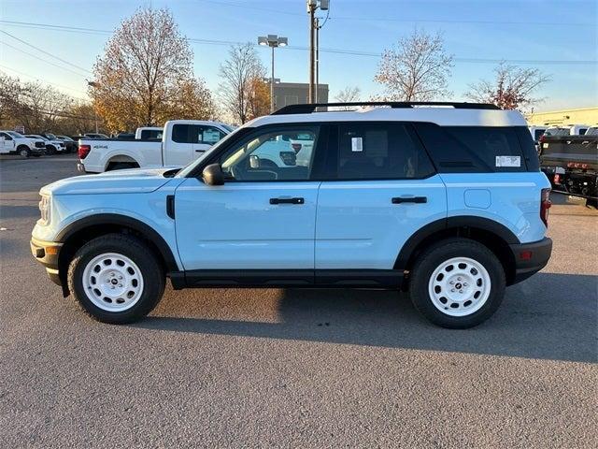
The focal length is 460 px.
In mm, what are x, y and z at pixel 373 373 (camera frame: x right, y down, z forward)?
(527, 1057, 3293)

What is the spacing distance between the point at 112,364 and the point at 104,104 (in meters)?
26.9

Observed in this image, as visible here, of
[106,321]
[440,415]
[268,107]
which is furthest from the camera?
[268,107]

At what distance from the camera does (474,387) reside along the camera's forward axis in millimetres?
3113

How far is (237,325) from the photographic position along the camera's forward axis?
4.11 metres

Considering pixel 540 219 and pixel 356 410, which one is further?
pixel 540 219

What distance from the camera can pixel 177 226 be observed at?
155 inches

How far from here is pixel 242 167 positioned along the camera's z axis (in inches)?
157

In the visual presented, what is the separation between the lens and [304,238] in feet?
13.0

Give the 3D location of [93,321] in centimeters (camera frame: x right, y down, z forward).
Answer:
(-184, 87, 416)

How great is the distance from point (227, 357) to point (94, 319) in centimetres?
144

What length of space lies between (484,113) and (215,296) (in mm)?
3085

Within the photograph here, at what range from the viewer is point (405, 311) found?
4492 mm

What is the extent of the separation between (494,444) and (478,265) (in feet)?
5.71

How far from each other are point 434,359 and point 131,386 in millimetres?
2179

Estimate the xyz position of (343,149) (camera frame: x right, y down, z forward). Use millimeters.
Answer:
(380, -644, 3977)

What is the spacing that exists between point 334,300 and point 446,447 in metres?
2.33

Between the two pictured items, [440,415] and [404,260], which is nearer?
[440,415]

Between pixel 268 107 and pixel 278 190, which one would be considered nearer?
pixel 278 190

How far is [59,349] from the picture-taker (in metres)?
3.64

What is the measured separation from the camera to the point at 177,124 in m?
12.2

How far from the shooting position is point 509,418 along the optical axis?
2.77 m

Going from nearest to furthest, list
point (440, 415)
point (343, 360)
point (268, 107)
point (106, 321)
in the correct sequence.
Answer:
point (440, 415), point (343, 360), point (106, 321), point (268, 107)
